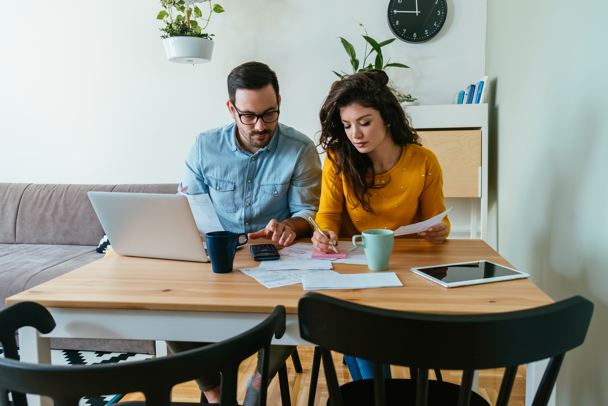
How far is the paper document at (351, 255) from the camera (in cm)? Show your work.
Endpoints: (332, 260), (367, 262)
Actual size: about 9.8 cm
Size in pixels = sqrt((367 - 332)^2 + (262 - 260)^2) = 35 px
Focal length: about 420 px
Distance = focal length * actual size / size in pixels = 420 * 9.8 / 35 = 117.6 cm
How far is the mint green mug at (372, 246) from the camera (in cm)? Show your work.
Endpoints: (352, 243), (393, 243)
Actual size: about 10.0 cm
Size in pixels = 393 - 352 = 41 px
Distance = focal length * actual size / size in pixels = 420 * 10.0 / 41 = 102.4 cm
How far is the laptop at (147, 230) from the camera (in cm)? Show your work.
Endpoints: (88, 192), (207, 260)
Actual size: about 36.7 cm
Size in pixels = sqrt((207 - 88)^2 + (260 - 192)^2) = 137 px
Distance = focal length * actual size / size in pixels = 420 * 36.7 / 137 = 112.5 cm
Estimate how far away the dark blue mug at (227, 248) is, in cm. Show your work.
Endpoints: (225, 230), (225, 273)
Actual size: about 10.3 cm
Size in pixels = 273 - 230 = 43 px
Distance = focal length * actual size / size in pixels = 420 * 10.3 / 43 = 100.6 cm
